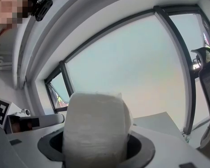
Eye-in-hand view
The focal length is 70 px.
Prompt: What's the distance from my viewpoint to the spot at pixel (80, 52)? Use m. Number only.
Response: 1.000

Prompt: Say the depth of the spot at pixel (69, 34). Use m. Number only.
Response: 0.618

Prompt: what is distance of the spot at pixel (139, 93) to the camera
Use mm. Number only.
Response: 795

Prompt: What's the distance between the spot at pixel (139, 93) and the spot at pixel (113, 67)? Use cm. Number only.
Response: 46.3

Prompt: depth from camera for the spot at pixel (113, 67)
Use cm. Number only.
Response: 87.0

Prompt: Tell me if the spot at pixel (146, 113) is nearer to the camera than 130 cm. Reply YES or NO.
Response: YES.

